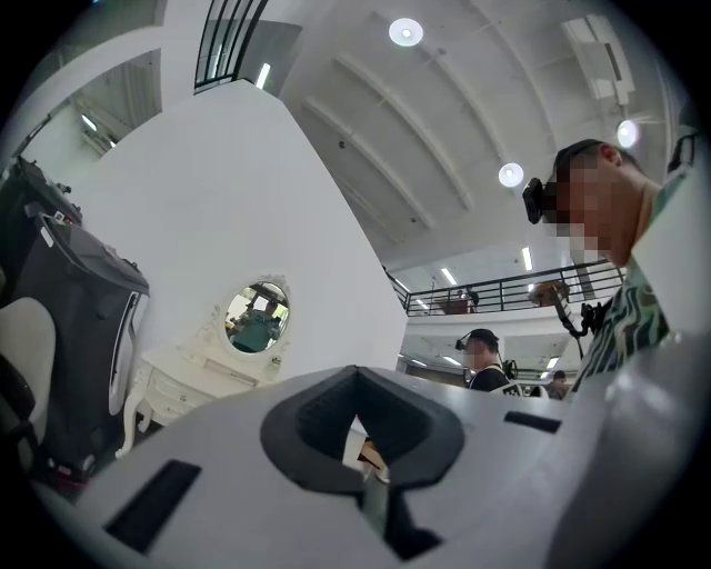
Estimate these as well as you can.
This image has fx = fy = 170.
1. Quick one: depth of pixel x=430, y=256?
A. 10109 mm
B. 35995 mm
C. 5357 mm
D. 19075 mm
C
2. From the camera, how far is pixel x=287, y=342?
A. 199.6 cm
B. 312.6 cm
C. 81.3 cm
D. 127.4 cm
D
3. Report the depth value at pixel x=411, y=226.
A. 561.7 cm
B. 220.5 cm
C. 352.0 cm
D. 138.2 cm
A
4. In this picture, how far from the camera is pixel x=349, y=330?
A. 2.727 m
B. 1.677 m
B
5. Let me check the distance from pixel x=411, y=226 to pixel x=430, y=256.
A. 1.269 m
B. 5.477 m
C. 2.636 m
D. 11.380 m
A
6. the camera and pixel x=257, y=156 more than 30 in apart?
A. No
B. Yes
B
